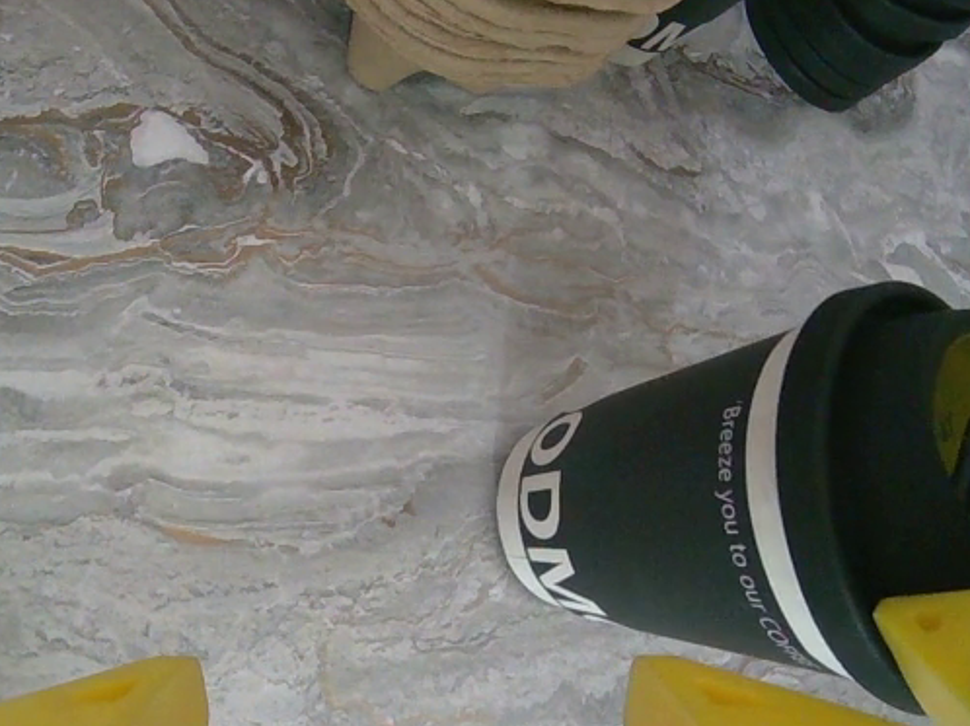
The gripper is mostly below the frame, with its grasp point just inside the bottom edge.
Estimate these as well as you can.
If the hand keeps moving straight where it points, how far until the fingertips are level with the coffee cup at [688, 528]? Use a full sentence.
Depth-wise, along the approach, the coffee cup at [688, 528] lies in front of the fingers by 2.6 inches.

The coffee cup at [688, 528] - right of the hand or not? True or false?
true

